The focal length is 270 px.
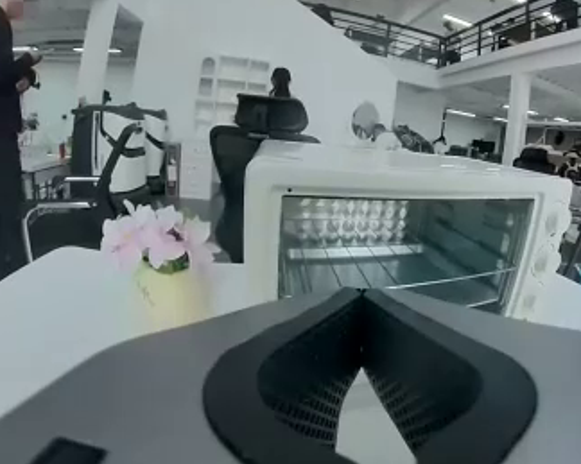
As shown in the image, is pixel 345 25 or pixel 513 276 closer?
pixel 513 276

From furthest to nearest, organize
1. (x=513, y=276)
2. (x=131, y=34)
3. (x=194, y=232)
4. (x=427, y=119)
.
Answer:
(x=427, y=119) > (x=131, y=34) > (x=194, y=232) > (x=513, y=276)

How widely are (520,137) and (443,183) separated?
469.5 centimetres

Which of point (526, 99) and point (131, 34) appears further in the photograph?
point (131, 34)

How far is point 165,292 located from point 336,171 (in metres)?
0.35

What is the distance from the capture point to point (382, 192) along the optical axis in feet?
0.77

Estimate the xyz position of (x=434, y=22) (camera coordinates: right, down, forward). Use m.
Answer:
(4.749, -7.124, 6.523)

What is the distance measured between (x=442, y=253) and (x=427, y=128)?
8.07 metres

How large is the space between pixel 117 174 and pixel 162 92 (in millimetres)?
1580

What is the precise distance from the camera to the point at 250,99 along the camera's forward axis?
3.523ft

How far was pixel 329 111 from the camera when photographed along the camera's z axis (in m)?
3.84

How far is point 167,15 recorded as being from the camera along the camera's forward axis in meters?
3.16

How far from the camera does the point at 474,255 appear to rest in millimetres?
394

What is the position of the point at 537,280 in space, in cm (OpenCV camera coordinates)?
(34.4, 9.5, 30.2)

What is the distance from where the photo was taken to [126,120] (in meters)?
2.58

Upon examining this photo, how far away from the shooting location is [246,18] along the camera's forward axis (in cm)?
320.3

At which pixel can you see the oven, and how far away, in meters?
[404,230], 0.562 meters

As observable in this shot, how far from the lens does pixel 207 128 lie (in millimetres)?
3688
